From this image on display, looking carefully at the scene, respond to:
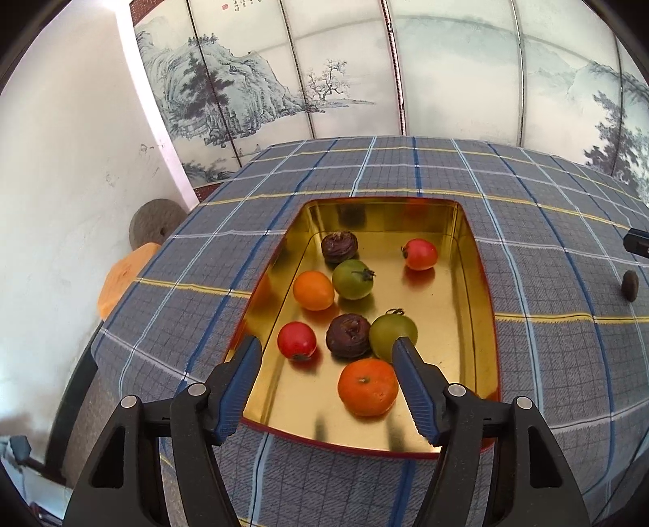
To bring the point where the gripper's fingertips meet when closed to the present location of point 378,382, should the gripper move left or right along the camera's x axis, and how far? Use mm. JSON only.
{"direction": "right", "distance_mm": 33}

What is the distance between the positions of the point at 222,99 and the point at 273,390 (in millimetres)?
1433

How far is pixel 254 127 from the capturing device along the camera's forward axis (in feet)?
3.71

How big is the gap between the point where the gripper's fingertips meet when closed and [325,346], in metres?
0.07

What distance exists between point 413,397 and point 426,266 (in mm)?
165

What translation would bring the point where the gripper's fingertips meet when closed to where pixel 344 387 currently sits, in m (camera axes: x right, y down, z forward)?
(0.012, 0.037, 0.016)

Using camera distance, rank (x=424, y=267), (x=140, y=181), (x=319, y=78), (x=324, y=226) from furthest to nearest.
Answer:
(x=140, y=181)
(x=319, y=78)
(x=324, y=226)
(x=424, y=267)

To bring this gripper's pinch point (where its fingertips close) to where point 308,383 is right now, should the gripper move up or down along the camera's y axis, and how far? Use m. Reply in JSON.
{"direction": "down", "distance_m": 0.049}

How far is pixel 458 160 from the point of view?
413mm

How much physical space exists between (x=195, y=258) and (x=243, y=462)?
28.9 cm

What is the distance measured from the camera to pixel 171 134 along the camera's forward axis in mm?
1217

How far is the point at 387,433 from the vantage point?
0.14m

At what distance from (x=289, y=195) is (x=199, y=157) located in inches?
53.15

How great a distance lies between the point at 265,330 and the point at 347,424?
0.337ft

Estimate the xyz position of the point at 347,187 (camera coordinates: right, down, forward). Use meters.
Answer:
(0.035, -0.141, 0.388)

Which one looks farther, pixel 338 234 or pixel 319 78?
pixel 319 78

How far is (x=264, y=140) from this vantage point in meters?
1.19

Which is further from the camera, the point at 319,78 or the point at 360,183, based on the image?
the point at 319,78

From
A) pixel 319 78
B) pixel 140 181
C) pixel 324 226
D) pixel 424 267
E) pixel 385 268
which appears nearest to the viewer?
pixel 424 267

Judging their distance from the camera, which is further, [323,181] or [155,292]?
[323,181]

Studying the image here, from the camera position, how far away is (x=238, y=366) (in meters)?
0.09

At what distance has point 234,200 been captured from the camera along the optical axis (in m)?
0.45

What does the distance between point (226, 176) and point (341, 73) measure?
96.6 centimetres

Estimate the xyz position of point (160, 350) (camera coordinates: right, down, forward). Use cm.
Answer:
(-18.5, 8.4, 22.6)

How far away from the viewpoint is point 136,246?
3.846 ft

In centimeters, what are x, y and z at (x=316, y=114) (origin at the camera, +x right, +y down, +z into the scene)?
(-4.0, -75.4, 100.0)

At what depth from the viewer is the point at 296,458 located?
14.0 cm
